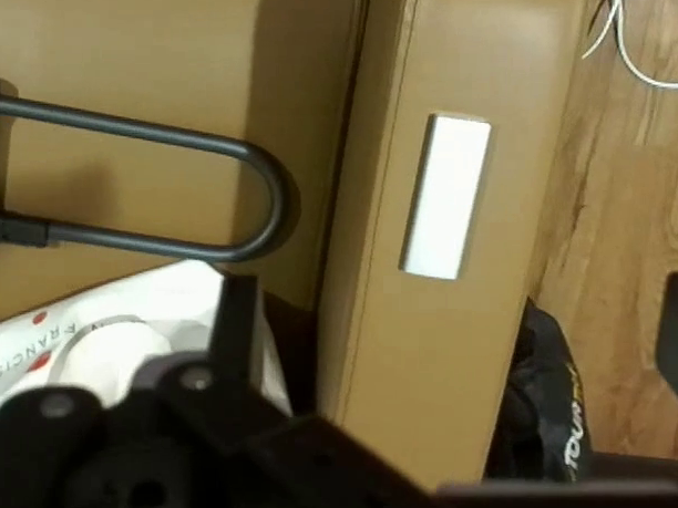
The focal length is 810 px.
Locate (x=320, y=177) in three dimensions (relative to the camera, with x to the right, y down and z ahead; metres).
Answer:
(-0.016, -0.066, 0.700)

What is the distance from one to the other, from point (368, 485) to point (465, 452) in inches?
17.81

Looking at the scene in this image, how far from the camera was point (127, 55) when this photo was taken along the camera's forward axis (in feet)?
2.116

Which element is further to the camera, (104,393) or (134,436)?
(104,393)

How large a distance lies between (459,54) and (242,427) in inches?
14.24

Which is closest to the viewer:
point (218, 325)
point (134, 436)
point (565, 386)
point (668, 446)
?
point (134, 436)

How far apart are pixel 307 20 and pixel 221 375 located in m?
0.574

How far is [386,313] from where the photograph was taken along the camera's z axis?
481 mm

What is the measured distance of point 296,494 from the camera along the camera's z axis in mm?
88

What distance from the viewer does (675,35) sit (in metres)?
1.131

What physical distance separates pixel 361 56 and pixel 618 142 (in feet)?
2.175

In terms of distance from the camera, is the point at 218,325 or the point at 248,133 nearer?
the point at 218,325

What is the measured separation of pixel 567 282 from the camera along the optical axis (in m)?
1.262

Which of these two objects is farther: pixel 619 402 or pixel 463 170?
pixel 619 402

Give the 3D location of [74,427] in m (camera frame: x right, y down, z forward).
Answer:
(-0.034, 0.023, 0.106)

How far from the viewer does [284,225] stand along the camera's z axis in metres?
0.705

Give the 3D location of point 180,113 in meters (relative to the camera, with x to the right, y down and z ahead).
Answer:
(-0.131, -0.116, 0.663)

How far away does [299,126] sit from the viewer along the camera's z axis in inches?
26.81

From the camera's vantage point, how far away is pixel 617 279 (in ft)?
4.137

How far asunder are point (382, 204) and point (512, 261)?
0.277 feet

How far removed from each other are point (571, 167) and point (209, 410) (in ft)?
3.775

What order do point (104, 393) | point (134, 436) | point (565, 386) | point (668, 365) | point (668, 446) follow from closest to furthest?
point (134, 436) < point (668, 365) < point (104, 393) < point (565, 386) < point (668, 446)

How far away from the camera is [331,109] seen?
681 mm
